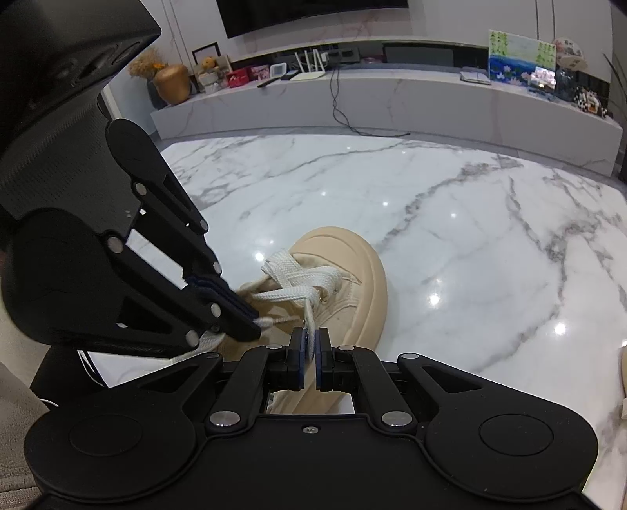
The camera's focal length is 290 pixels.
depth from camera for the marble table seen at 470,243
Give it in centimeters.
Estimated at 30.1 cm.
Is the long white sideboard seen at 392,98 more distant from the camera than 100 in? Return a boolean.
false
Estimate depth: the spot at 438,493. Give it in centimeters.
Its depth is about 3.3 cm.
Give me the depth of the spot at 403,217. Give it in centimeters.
35.3 cm from the camera.
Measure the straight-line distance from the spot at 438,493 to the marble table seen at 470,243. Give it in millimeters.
Around 319 mm.
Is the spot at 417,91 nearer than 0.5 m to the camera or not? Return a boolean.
false
